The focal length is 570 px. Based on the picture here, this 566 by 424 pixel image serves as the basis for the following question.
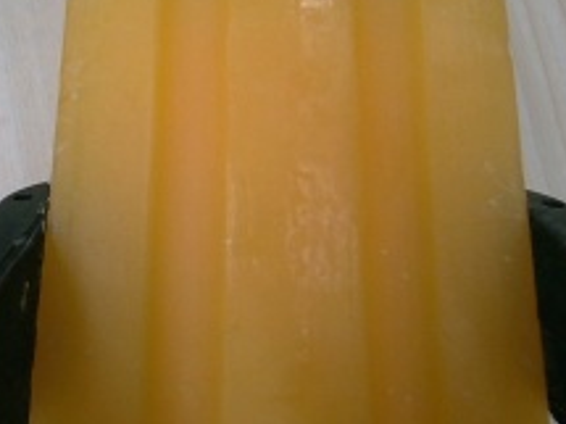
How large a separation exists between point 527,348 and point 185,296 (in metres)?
0.05

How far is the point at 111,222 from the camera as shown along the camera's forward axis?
7.6 cm

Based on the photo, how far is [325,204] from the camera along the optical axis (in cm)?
7.9

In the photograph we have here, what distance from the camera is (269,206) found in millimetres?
78

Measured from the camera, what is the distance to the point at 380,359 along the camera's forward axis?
0.08 m

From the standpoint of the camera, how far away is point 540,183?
22.6 cm

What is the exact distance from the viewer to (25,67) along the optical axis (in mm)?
194

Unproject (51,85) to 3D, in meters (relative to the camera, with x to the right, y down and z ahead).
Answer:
(-0.083, -0.045, 0.196)

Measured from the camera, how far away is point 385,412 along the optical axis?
0.08 metres

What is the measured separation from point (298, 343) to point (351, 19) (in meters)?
0.05

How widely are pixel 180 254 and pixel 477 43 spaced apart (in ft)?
0.17

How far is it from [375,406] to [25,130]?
163mm

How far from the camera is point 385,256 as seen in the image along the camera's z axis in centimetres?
8.0

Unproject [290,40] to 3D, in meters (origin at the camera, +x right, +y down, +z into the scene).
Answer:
(0.001, -0.025, 0.081)

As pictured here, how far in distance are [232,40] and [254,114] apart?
1.1 centimetres

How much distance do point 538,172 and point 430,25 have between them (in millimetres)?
160

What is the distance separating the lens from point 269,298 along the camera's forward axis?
7.7 cm

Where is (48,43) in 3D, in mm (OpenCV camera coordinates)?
(-85, -61, 197)
